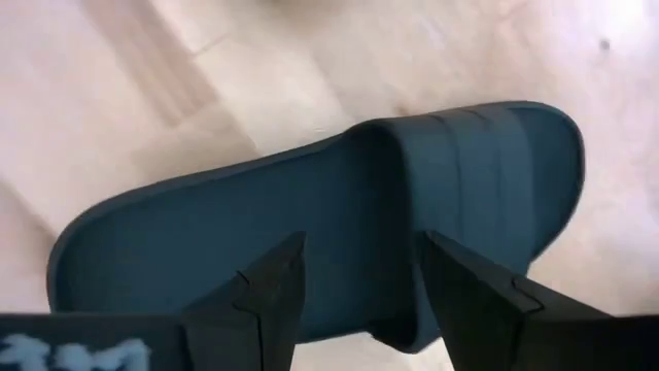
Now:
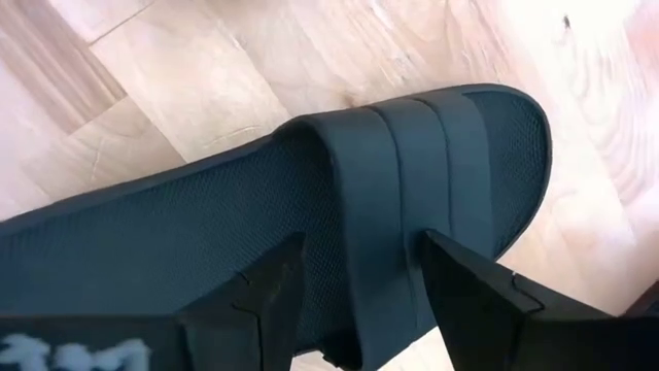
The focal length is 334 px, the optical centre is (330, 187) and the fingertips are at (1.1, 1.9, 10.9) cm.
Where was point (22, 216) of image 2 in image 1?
[125, 194]
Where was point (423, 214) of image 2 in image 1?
[477, 214]
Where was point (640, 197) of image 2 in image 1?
out of view
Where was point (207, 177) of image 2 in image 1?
[283, 169]
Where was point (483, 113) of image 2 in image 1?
[525, 128]
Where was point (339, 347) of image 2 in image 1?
[394, 326]
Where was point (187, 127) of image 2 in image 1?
[265, 126]
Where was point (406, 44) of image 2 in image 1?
[455, 63]
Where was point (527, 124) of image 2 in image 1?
[563, 139]
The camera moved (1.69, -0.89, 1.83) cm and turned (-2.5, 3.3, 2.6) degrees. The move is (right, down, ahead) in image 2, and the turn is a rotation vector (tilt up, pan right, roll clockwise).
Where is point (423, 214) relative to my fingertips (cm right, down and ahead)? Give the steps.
In image 1: (477, 214)
Lens distortion: small
With the camera's turn undone = (477, 214) rotated by (2.5, -3.3, -2.6) degrees = (455, 193)
Shift in x = 455 − 423 = 32 px
Pixels from centre = 455 − 330 = 125 px
Depth = (focal length × move right − pixels from centre × move ahead) ÷ shift = (334 × 1.69 − 125 × 1.83) ÷ 32 = (564.46 − 228.75) ÷ 32 = 335.71 ÷ 32 = 10.5 cm
Right of the camera = (x − centre x) × depth ÷ focal length = (423 − 330) × 10.5 ÷ 334 = 2.9 cm
Down from the camera = (y − centre y) × depth ÷ focal length = (214 − 187) × 10.5 ÷ 334 = 0.8 cm
Offset = (right, down, depth) − fingertips = (2.9, 0.8, 10.5) − (1.1, 1.9, 10.9) = (1.8, -1.1, -0.4) cm
Between the fingers? maybe
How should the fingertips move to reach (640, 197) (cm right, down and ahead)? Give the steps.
In image 1: out of view, so can't triangulate
Estimated depth ≈ 22.3 cm
Right of the camera ≈ 20.9 cm
Down from the camera ≈ 0.7 cm
Offset = (right, down, depth) − fingertips = (20.9, 0.7, 22.3) − (1.1, 1.9, 10.9) = (19.8, -1.2, 11.4) cm
Between the fingers? no
